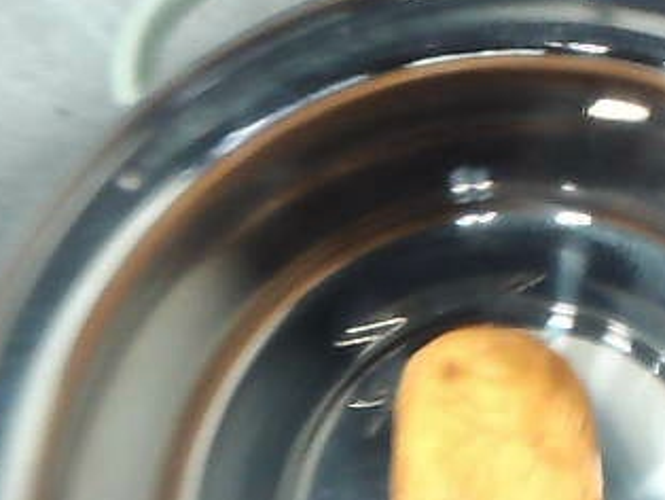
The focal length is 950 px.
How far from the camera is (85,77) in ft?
1.31

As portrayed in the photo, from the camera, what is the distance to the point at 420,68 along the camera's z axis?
0.22 metres

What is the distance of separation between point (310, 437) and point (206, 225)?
8.2 centimetres

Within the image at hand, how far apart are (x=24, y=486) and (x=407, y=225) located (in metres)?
0.12

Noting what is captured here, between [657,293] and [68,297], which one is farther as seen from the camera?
[657,293]

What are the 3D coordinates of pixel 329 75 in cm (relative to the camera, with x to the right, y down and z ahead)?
(0.0, -3.9, 22.3)

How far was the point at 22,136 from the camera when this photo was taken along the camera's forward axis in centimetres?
39.7

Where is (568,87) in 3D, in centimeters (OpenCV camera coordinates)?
(5.5, -3.7, 22.2)

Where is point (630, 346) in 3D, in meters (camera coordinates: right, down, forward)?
(0.085, 0.027, 0.266)

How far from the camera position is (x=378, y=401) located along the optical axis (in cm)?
28.3

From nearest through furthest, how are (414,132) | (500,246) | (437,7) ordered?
(437,7)
(414,132)
(500,246)

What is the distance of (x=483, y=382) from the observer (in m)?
0.23

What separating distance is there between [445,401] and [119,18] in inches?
9.80

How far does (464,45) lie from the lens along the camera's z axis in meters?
0.22

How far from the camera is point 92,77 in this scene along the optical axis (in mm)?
400

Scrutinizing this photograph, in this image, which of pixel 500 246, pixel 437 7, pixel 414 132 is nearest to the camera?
pixel 437 7

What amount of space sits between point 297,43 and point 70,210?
0.203 feet

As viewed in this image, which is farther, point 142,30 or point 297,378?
point 297,378

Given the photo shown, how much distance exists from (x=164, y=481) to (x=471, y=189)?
111mm

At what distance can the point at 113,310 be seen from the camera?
0.23 m

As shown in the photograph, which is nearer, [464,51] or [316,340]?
[464,51]

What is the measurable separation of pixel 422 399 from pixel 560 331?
0.215 ft

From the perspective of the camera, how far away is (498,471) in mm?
214
